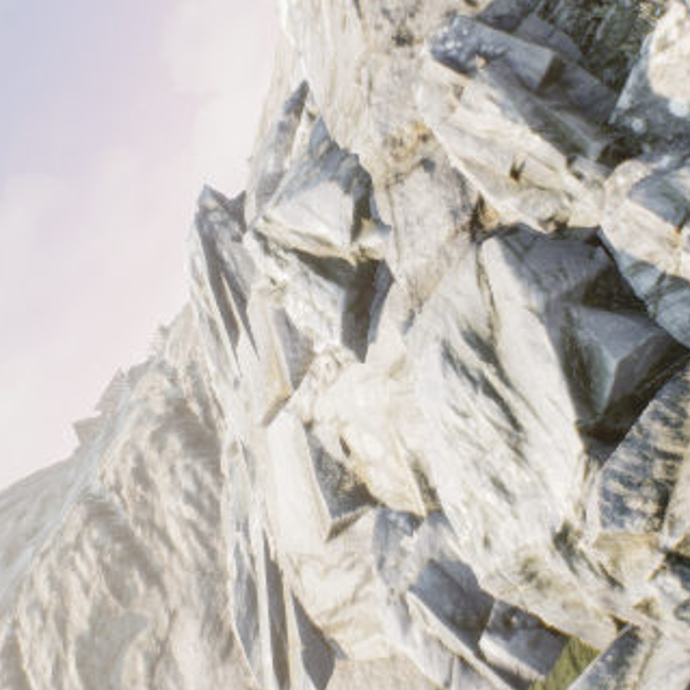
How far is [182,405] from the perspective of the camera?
41.0m

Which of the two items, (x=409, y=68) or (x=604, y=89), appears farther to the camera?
(x=409, y=68)

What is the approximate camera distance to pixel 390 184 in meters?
15.4

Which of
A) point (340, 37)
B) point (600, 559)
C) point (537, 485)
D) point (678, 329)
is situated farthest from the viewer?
point (340, 37)

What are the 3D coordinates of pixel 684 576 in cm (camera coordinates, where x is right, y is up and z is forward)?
(366, -253, 791)

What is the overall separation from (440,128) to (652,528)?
289 inches

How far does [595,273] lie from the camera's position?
11.4 metres

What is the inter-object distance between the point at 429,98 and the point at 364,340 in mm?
6407

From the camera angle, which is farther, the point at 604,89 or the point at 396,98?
the point at 396,98

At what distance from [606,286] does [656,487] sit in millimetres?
3839

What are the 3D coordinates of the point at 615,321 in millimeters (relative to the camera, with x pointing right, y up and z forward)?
(3929, 351, 10617)

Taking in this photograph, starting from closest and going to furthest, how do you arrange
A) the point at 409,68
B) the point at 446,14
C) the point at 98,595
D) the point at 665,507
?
the point at 665,507
the point at 446,14
the point at 409,68
the point at 98,595

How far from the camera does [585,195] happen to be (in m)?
11.1

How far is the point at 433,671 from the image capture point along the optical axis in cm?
1456

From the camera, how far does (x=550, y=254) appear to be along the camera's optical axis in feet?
39.3

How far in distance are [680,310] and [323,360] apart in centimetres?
1021

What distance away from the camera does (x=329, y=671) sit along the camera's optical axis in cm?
1953

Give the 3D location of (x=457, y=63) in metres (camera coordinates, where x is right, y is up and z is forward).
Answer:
(1.84, 4.74, 11.89)

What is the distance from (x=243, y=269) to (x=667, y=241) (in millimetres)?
15373

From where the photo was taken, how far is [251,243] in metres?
19.2

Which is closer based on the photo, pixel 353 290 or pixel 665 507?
pixel 665 507

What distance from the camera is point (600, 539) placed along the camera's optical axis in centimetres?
887

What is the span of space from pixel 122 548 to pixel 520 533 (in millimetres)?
28788
